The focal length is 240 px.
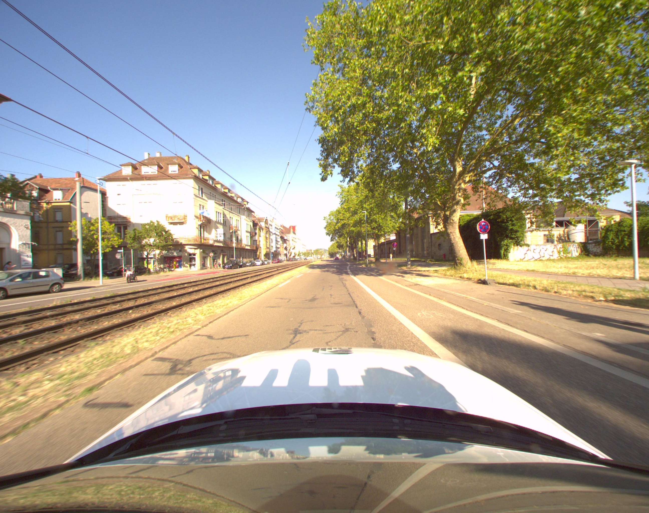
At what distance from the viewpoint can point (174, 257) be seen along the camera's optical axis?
40803mm

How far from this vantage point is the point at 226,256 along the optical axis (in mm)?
52417

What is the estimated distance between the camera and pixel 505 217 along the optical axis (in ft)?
79.7

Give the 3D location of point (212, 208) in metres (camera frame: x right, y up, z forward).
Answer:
(-21.87, 8.66, 45.65)

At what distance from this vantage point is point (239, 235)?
200 feet

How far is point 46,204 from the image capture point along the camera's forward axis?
132 feet

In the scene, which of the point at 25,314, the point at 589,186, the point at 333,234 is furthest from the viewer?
the point at 333,234

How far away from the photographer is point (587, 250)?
27.8 meters

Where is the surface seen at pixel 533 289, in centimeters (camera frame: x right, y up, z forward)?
(763, -125, 904)

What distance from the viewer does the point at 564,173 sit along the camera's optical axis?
7638mm

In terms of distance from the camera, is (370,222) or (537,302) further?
(370,222)

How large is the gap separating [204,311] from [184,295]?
4.90 metres

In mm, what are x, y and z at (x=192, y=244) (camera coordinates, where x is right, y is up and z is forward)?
(-22518, 1752, 40051)

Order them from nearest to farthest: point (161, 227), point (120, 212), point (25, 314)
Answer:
1. point (25, 314)
2. point (161, 227)
3. point (120, 212)

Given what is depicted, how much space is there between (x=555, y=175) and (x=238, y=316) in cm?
1057

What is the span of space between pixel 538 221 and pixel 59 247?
210ft

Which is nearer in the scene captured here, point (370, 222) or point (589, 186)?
point (589, 186)

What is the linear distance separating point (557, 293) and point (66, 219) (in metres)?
60.8

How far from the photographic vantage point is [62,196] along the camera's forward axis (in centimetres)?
4049

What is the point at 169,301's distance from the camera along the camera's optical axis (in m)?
9.46

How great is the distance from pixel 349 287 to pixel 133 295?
1047cm

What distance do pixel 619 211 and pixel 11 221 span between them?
114 metres

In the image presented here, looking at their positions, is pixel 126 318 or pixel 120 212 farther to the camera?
pixel 120 212
